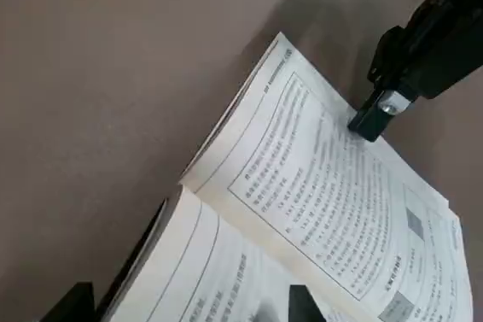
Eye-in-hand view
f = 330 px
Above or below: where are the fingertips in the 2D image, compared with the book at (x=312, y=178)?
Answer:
Below.
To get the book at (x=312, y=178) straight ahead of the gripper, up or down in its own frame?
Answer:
Up.
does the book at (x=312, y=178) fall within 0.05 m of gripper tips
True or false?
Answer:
False.
